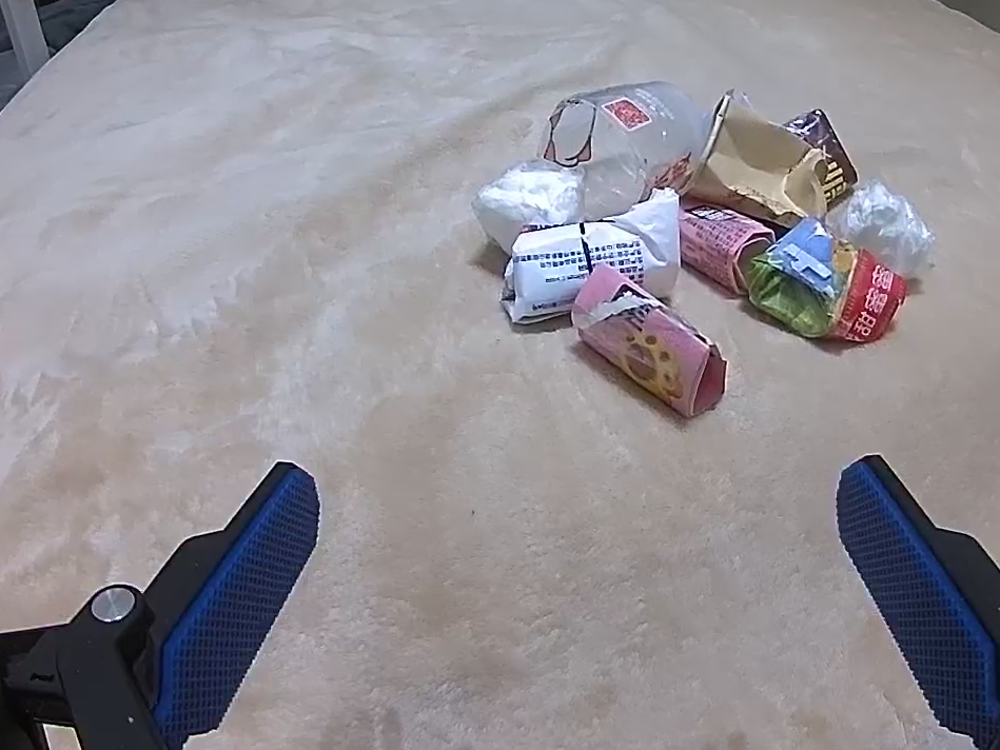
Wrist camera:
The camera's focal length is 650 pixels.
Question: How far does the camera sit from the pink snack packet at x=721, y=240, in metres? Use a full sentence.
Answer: The distance between the lens and the pink snack packet at x=721, y=240 is 0.298 m.

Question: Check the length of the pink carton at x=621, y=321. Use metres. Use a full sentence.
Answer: The longest visible dimension of the pink carton at x=621, y=321 is 0.070 m.

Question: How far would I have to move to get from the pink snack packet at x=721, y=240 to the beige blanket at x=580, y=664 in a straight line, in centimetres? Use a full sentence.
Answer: The distance from the pink snack packet at x=721, y=240 to the beige blanket at x=580, y=664 is 19.4 cm.

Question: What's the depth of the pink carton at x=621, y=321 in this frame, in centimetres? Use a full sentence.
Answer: Looking through the camera, the pink carton at x=621, y=321 is about 24.8 cm away.

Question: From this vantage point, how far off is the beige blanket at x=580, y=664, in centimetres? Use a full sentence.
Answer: The beige blanket at x=580, y=664 lies at roughly 18.0 cm from the camera.

